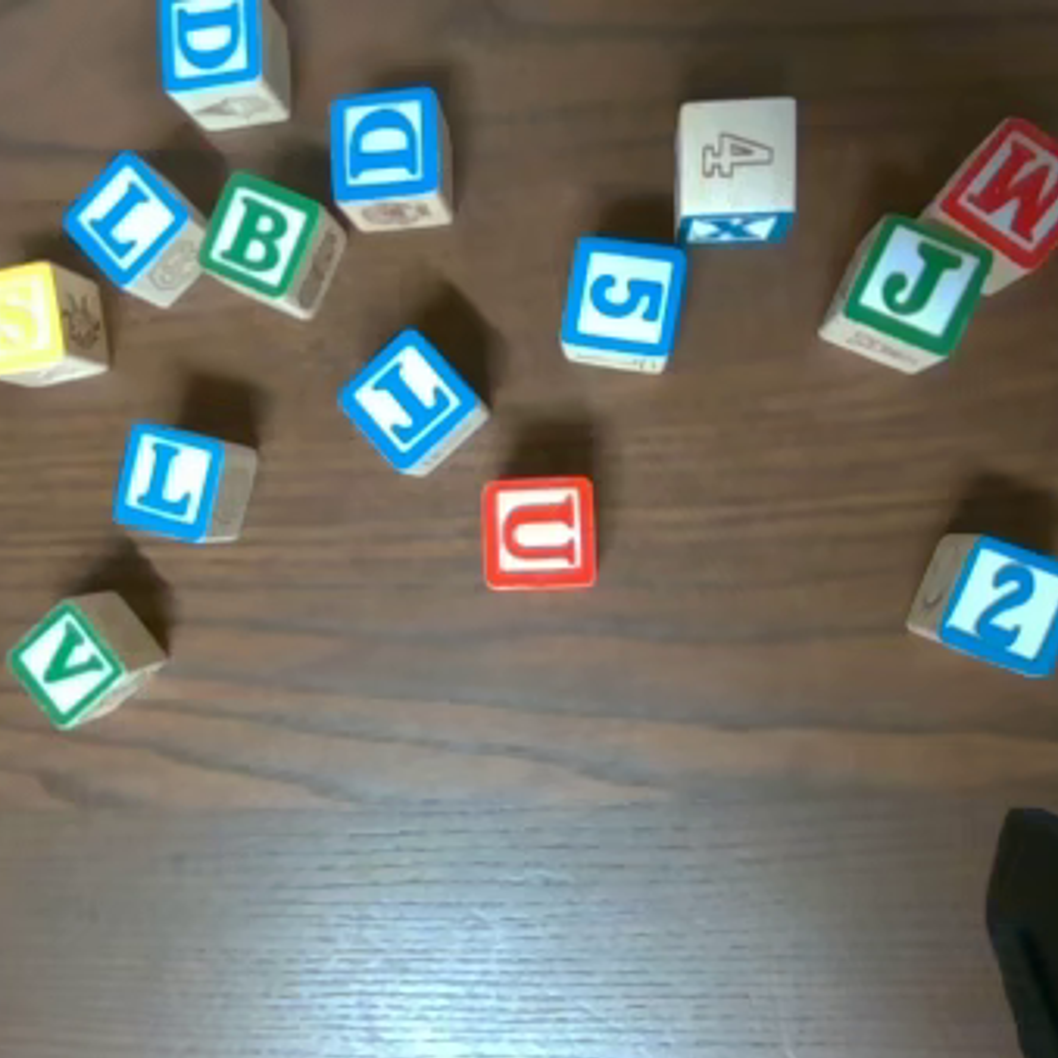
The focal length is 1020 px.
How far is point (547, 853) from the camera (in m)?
0.313
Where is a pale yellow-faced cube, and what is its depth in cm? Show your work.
Position in the image: (29, 301)
Edge pixels: (27, 267), (46, 384)
Size in pixels = sqrt((46 - 27)^2 + (384 - 267)^2) = 119 px
Physical size ≈ 3.5 cm
Depth = focal length * physical size / size in pixels = 1020 * 3.5 / 119 = 30.0 cm
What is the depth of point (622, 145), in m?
0.302
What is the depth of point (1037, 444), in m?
0.285
